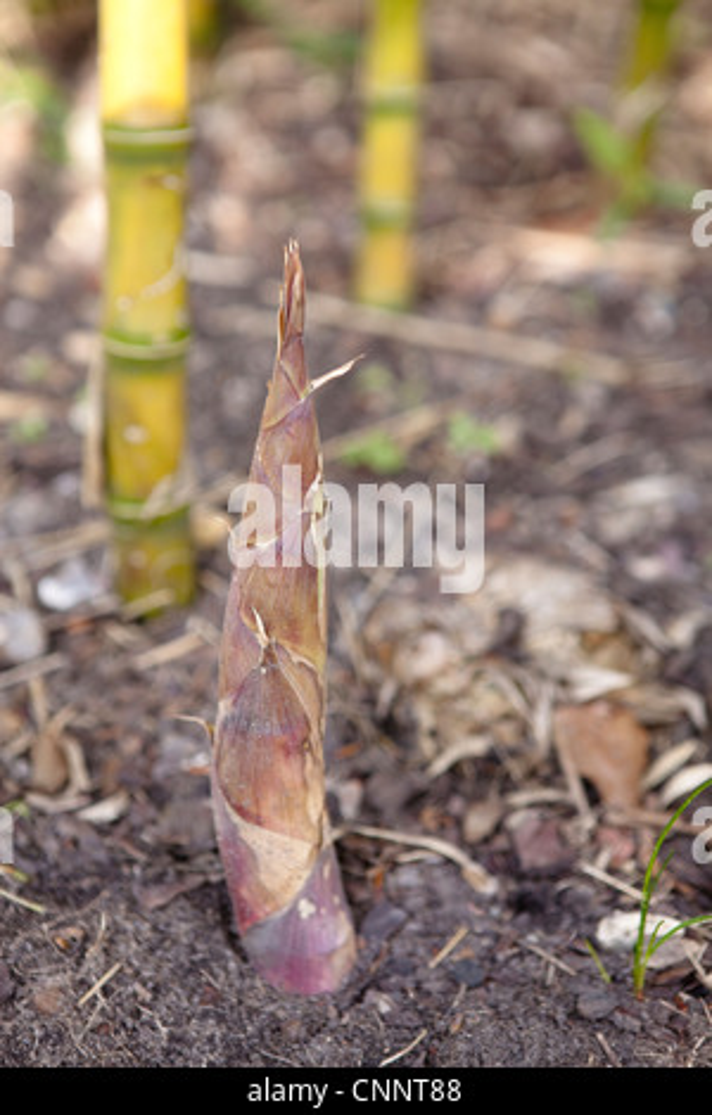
Confirm or deny: the small stone seen at (70, 587) is wider than 3 centimeters. Reply YES or NO. NO.
Confirm or deny: the dried leaf seen at (604, 748) is wider than 1 centimeter. Reply YES or NO. YES.
Confirm or deny: the green leaf seen at (604, 143) is wider than 4.5 centimeters. Reply YES or NO. NO.
